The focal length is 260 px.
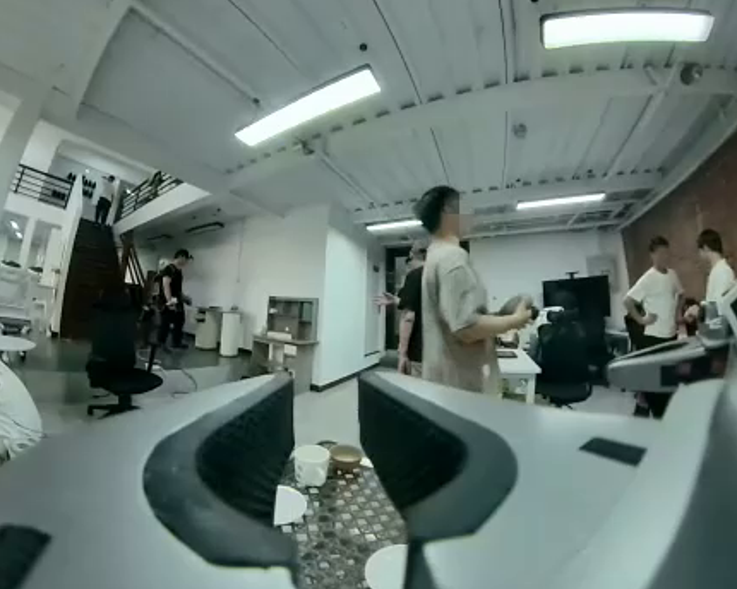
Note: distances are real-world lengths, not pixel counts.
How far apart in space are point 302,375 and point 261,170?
8.905ft

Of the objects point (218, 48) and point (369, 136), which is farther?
point (369, 136)

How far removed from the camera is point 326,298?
12.153 feet

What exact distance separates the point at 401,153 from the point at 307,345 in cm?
271.8

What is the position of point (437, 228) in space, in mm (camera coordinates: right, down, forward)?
(322, -292, 1153)

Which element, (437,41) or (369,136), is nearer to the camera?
(437,41)

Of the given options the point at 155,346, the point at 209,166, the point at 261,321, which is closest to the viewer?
the point at 155,346

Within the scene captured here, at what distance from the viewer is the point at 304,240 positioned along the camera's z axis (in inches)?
151.91

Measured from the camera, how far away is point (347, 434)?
2390 millimetres

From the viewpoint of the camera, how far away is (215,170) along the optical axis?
9.049 ft

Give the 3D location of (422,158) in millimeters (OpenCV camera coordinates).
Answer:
(675, -1551, 2748)

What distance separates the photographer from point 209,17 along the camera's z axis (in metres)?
0.84

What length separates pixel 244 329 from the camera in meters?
4.16

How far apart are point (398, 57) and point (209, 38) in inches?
53.40

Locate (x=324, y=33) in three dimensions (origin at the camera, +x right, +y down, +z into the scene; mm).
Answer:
(-211, -1665, 1129)

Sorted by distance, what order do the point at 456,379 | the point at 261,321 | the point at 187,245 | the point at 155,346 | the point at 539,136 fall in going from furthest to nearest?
the point at 187,245, the point at 261,321, the point at 539,136, the point at 155,346, the point at 456,379

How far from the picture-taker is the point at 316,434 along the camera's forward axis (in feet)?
7.56

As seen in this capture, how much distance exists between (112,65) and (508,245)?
6.32 meters

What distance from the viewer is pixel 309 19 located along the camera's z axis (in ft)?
3.33

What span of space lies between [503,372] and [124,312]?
317.0 centimetres

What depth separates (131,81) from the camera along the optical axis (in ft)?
3.67

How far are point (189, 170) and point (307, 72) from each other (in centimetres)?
204.4
